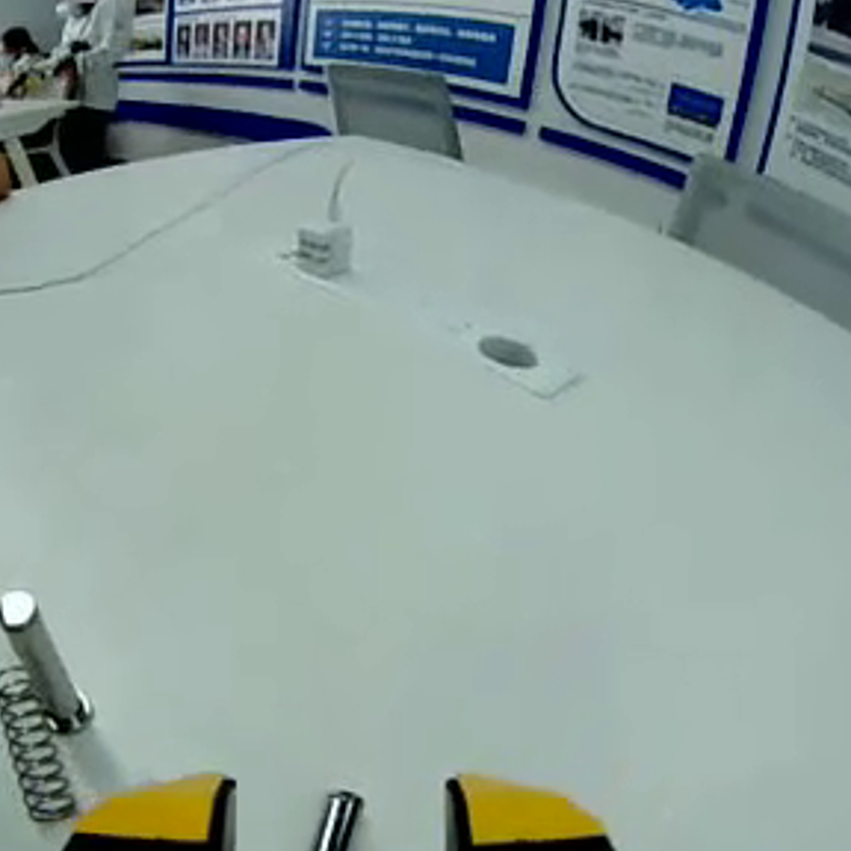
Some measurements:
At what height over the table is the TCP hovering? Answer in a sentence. The tool tip's height over the table is 0.053 m.
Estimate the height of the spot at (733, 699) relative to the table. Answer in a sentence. Relative to the table, the height of the spot at (733, 699) is 0.000 m.
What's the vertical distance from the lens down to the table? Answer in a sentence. The lens's height over the table is 0.181 m.
